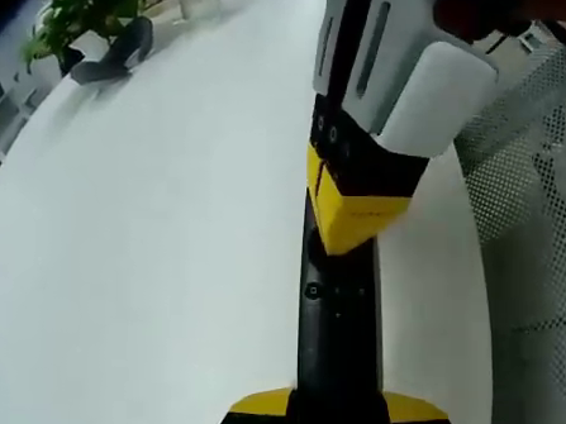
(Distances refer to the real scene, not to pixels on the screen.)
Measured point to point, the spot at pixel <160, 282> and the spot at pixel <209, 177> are 8 cm apart.
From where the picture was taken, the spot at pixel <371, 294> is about 12 cm away.
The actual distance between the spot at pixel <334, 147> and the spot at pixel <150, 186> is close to 17 cm.
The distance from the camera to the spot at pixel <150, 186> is 20 cm.
